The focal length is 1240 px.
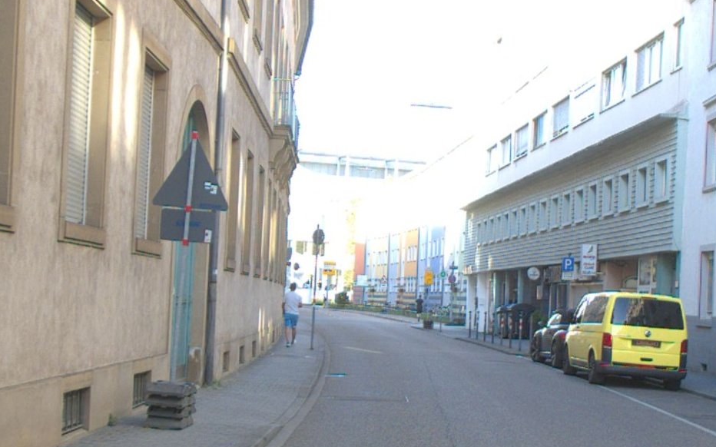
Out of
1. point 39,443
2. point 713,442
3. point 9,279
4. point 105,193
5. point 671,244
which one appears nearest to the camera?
point 9,279

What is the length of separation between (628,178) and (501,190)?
66.5ft

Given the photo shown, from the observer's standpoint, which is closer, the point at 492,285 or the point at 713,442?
the point at 713,442

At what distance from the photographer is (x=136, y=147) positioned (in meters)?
13.7

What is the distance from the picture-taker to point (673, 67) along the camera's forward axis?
3478cm

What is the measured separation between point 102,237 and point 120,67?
1.78m

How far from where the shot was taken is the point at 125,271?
43.9ft

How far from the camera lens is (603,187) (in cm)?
4066

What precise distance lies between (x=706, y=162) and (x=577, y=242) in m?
12.9

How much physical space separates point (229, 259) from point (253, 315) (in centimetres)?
525

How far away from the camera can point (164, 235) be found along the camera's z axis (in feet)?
50.5

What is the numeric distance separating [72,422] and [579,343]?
58.6 ft

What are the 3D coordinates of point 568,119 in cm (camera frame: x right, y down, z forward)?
(795, -372, 4693)

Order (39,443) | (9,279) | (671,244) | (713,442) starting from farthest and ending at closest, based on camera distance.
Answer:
(671,244)
(713,442)
(39,443)
(9,279)

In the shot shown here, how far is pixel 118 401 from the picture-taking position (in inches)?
519

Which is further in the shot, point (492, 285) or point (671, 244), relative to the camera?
point (492, 285)

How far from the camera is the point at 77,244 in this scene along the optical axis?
37.7 ft

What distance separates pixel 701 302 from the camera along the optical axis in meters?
30.9

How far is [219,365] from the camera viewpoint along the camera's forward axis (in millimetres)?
19628

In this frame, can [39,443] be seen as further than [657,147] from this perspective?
No

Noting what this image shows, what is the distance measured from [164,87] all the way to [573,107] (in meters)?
32.6

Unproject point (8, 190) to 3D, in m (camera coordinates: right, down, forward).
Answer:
(-2.68, -0.24, 9.55)

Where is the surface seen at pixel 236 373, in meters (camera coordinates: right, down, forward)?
(-2.06, 2.43, 20.96)
